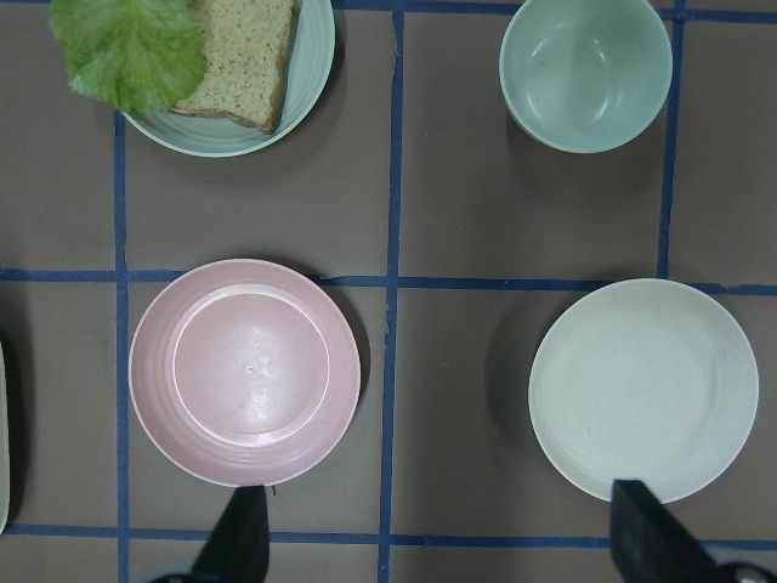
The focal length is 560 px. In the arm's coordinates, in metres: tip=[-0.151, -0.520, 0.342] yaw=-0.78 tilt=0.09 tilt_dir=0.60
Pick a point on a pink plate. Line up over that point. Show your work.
Pink plate: pixel (244, 355)
Going straight down, the gripper lands at: (402, 346)
Gap right in the picture: about -0.144 m
Gap up in the picture: about -0.004 m
Picture right, in the arm's axes = (cos(yaw), sin(yaw)) = (cos(-0.78), sin(-0.78)) = (0.711, -0.703)
Picture up, in the arm's axes = (-sin(yaw), cos(yaw)) = (0.703, 0.711)
Move = gap right * picture right + gap up * picture up = -0.144 * (0.711, -0.703) + (-0.004) * (0.703, 0.711) = (-0.105, 0.098) m
Target = tip + move = (-0.151, -0.520) + (-0.105, 0.098) = (-0.256, -0.422) m
Length of the move = sqrt((-0.105)^2 + 0.098^2) = 0.144 m
Lined up to begin with (within 0.02 m)? 0.144 >= 0.02, so no
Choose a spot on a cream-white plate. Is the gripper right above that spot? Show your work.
Cream-white plate: pixel (644, 383)
Going straight down, the gripper lands at: (402, 346)
Gap right in the picture: about 0.217 m
Gap up in the picture: about -0.037 m
Picture right, in the arm's axes = (cos(yaw), sin(yaw)) = (cos(-0.78), sin(-0.78)) = (0.711, -0.703)
Picture up, in the arm's axes = (-sin(yaw), cos(yaw)) = (0.703, 0.711)
Move = gap right * picture right + gap up * picture up = 0.217 * (0.711, -0.703) + (-0.037) * (0.703, 0.711) = (0.128, -0.179) m
Target = tip + move = (-0.151, -0.520) + (0.128, -0.179) = (-0.023, -0.699) m
Length of the move = sqrt(0.128^2 + (-0.179)^2) = 0.220 m
Lined up (within 0.02 m)? 0.220 >= 0.02, so no
